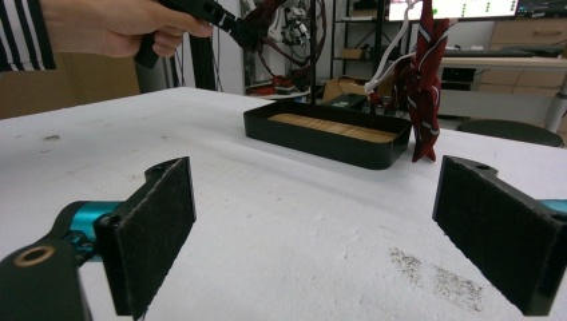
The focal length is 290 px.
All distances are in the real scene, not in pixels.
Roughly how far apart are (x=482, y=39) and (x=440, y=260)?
103.48 inches

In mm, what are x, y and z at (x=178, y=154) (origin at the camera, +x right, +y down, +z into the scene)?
(-123, -6, 341)

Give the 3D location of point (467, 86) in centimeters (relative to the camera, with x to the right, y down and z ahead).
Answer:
(133.9, -53.7, 210.1)

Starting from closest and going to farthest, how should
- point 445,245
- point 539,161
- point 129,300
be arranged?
point 129,300, point 445,245, point 539,161

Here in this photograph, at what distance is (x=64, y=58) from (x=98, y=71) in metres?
0.173

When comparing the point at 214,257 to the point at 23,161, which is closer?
the point at 214,257

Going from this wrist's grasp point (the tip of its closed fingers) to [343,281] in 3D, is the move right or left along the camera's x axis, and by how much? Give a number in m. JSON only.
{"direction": "right", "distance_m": 0.026}

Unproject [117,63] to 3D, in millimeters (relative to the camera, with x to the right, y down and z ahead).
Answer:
(-1036, -600, 1797)

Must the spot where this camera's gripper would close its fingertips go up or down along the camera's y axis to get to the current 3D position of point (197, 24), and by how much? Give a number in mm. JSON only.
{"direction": "up", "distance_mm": 155}

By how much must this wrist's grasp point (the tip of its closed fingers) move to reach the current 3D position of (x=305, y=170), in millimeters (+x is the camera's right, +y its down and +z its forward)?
(14, 4, 184)

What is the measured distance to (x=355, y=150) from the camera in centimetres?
29.7

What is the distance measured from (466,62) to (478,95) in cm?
52.9

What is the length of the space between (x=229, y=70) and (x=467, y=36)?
6.504ft

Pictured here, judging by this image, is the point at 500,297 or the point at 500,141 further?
the point at 500,141

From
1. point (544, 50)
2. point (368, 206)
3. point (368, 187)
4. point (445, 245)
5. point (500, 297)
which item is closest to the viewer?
point (500, 297)

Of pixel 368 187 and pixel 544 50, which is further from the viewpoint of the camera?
pixel 544 50

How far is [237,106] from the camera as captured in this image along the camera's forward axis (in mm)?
541

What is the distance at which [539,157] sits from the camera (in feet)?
1.039

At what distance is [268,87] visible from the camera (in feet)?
9.645

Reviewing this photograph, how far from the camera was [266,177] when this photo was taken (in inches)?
11.26

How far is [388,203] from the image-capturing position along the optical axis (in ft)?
0.783

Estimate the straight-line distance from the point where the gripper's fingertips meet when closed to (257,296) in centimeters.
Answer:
8.7

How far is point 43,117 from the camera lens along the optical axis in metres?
0.500

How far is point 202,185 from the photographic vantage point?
0.897 ft

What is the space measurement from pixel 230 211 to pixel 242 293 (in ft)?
0.264

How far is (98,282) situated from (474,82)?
2.468 m

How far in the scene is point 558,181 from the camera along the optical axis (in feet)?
0.877
